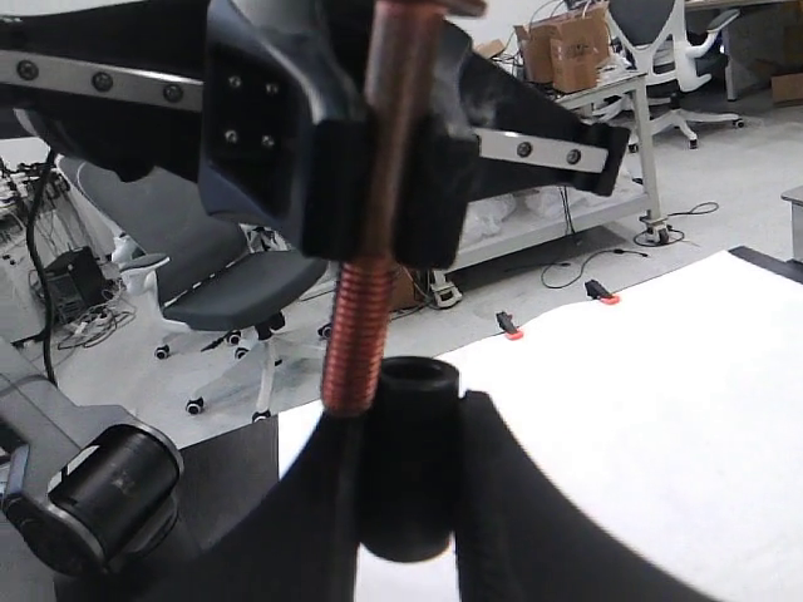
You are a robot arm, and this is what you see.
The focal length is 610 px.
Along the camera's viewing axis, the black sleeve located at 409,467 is 4.2in out.
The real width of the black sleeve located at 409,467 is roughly 0.7in.
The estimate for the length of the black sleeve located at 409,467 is 1.4in.
